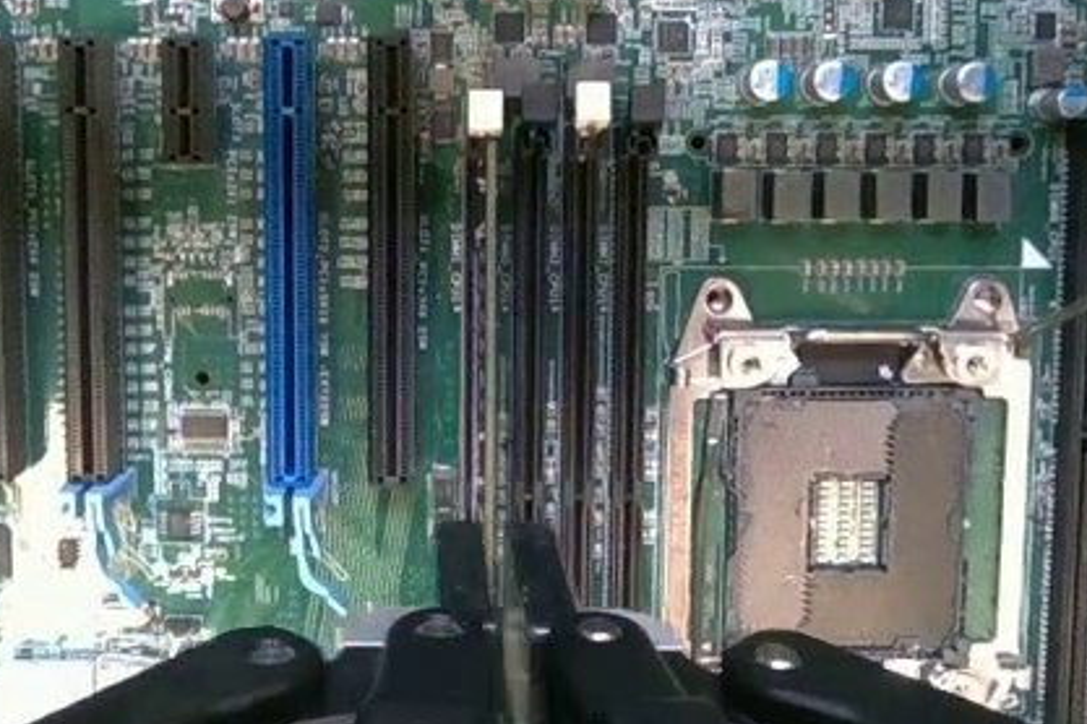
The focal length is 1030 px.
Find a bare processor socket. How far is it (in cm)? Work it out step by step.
Pixel: (851, 519)
Endpoints: (697, 477), (1023, 477)
Apparent size = 1023 − 697 = 326 px
True size ≈ 6.9 cm
Depth = focal length × true size ÷ apparent size = 1030 × 6.9 ÷ 326 = 21.8 cm
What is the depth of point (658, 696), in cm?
9.3
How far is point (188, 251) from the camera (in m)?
0.213
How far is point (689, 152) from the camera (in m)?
0.210
